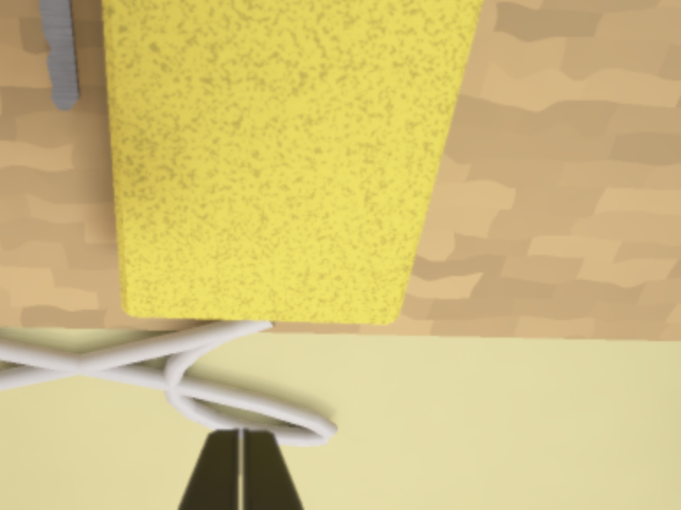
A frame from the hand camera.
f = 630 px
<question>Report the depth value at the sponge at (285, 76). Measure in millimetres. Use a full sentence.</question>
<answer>The distance from the camera to the sponge at (285, 76) comes out to 132 millimeters.</answer>
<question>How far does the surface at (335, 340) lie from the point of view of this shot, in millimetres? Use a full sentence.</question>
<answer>In this image, the depth of the surface at (335, 340) is roughly 214 millimeters.</answer>
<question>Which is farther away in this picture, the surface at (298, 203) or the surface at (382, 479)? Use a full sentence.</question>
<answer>Checking the surface at (298, 203) against the surface at (382, 479), the farther from the camera turns out to be the surface at (382, 479).</answer>
